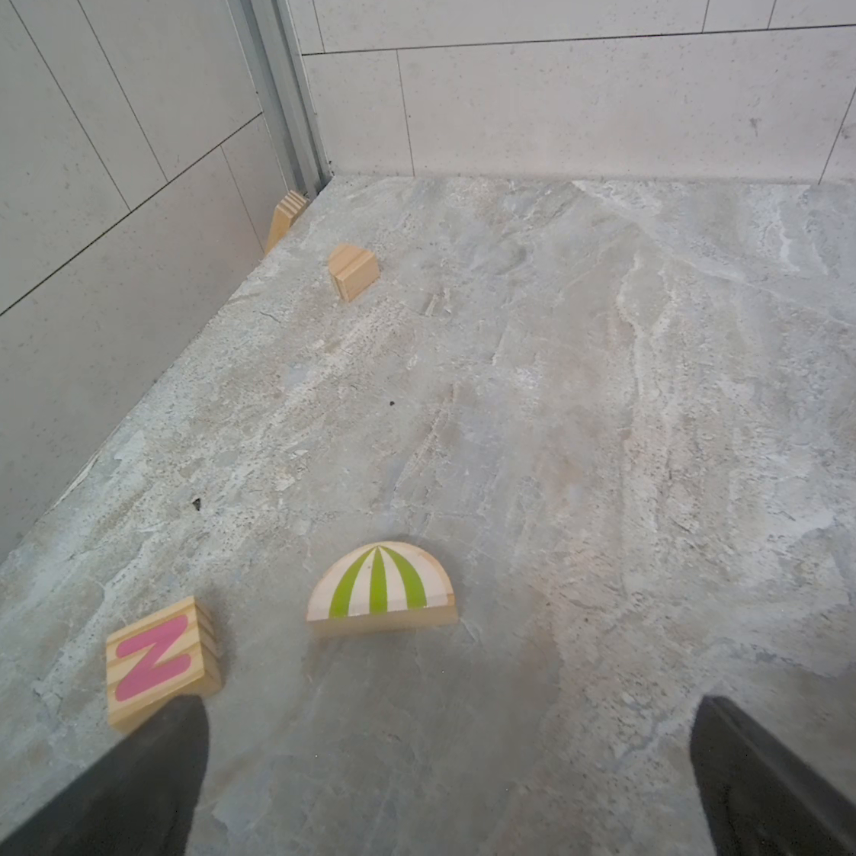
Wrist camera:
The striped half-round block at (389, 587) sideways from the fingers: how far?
It's 1.8 centimeters to the left.
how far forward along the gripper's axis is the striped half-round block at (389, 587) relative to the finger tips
Roughly 7.0 centimeters.
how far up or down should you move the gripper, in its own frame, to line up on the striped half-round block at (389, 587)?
Shift 3.4 centimeters down.
